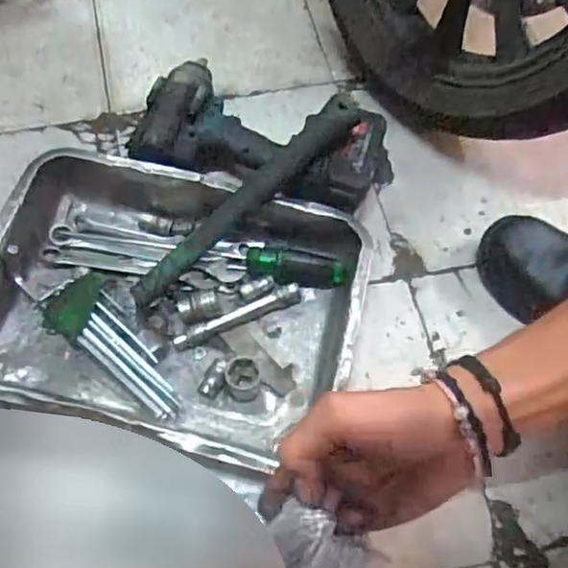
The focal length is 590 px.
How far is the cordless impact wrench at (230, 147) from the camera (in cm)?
69.3
